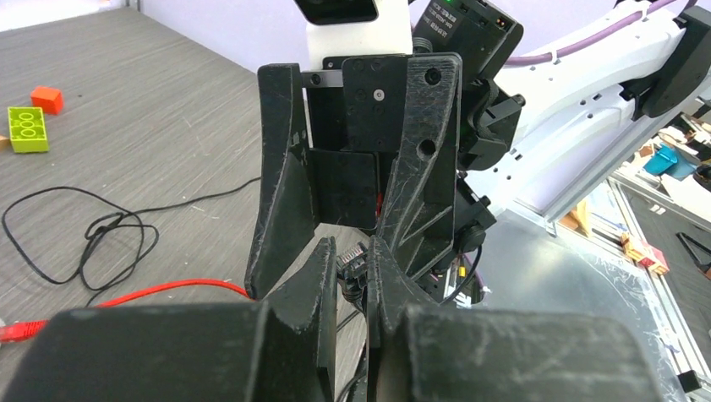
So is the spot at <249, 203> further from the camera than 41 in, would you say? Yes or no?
No
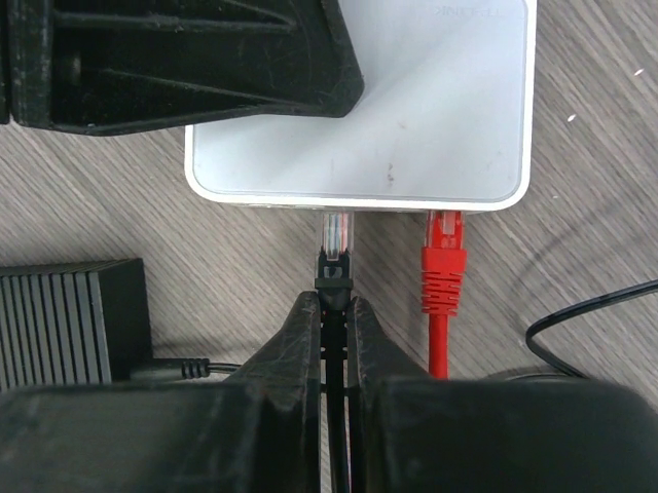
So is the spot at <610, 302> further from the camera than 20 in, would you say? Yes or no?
No
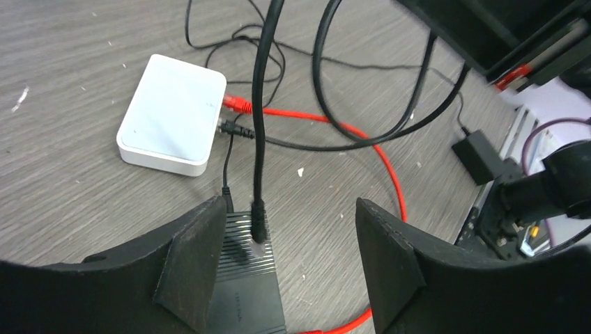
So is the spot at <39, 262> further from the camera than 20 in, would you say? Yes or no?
No
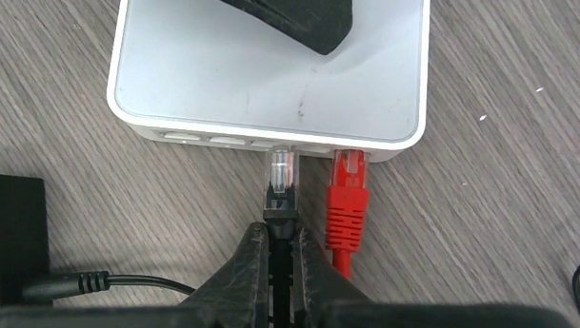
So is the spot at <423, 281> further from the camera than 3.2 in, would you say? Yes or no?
Yes
